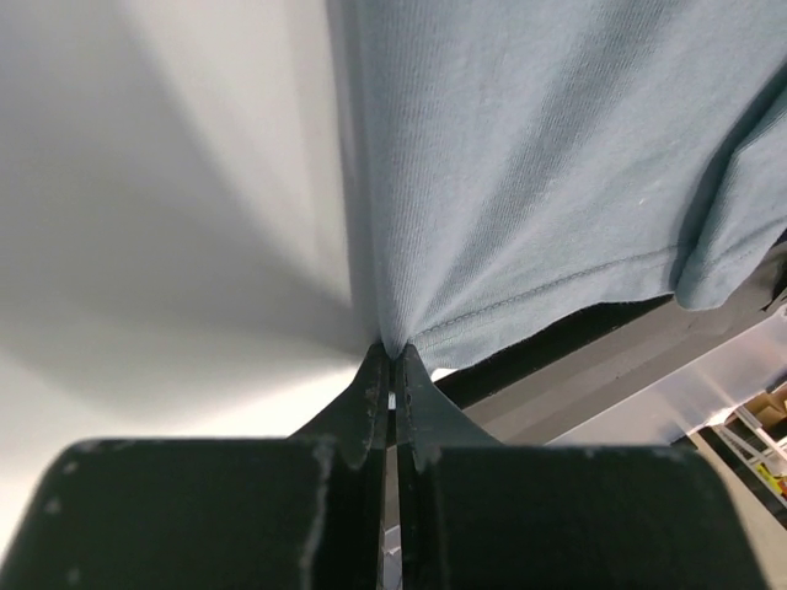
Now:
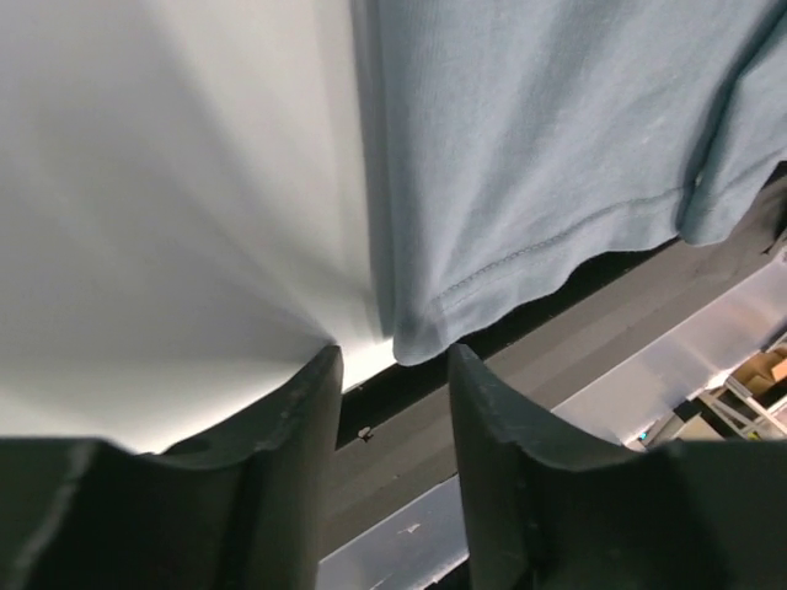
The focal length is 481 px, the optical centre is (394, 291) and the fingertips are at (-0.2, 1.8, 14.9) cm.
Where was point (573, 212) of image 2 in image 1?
[562, 266]
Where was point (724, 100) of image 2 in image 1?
[722, 170]
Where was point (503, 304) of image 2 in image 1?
[483, 348]
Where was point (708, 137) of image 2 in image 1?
[707, 201]
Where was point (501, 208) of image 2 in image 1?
[483, 265]
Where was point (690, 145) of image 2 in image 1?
[689, 206]
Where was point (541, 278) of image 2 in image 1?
[523, 325]
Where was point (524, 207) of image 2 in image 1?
[508, 262]
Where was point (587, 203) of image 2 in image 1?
[578, 259]
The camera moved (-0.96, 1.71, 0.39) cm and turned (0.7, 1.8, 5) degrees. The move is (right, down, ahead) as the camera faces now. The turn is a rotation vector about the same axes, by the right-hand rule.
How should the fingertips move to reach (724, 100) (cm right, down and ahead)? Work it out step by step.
Same point in image 1: (722, 170)
Lens distortion: small
Corrected for the turn = (722, 170) rotated by (-0.7, -1.8, -5) degrees = (688, 152)
Disparity in y = 152 - 100 = 52 px
Pixels from centre = 152 - 291 = -139 px
Depth = (focal length * move down - pixels from centre * move ahead) / disparity = (481 * 1.71 - (-139) * 0.39) / 52 = (822.51 - (-54.21)) / 52 = 876.72 / 52 = 16.9 cm
Right of the camera ~ 11.8 cm
Down from the camera ~ -6.8 cm
From the fingertips = (right, down, depth) - fingertips = (11.8, -6.8, 16.9) - (-0.2, 1.8, 14.9) = (12.0, -8.6, 2.0) cm
Would closing now pinch that exact spot? no
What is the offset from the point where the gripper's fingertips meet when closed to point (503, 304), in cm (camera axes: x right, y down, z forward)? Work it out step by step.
Same point in image 1: (483, 348)
Lens distortion: small
Corrected for the turn = (483, 348) rotated by (-0.7, -1.8, -5) degrees = (472, 346)
Disparity in y = 346 - 304 = 42 px
Pixels from centre = 346 - 291 = 55 px
Depth = (focal length * move down - pixels from centre * move ahead) / disparity = (481 * 1.71 - 55 * 0.39) / 42 = (822.51 - 21.45) / 42 = 801.06 / 42 = 19.1 cm
Right of the camera = (x - centre x) * depth / focal length = (503 - 394) * 19.1 / 481 = 4.3 cm
Down from the camera = (y - centre y) * depth / focal length = (304 - 291) * 19.1 / 481 = 0.5 cm
From the fingertips = (right, down, depth) - fingertips = (4.3, 0.5, 19.1) - (-0.2, 1.8, 14.9) = (4.5, -1.3, 4.2) cm
Would closing now pinch that exact spot? no
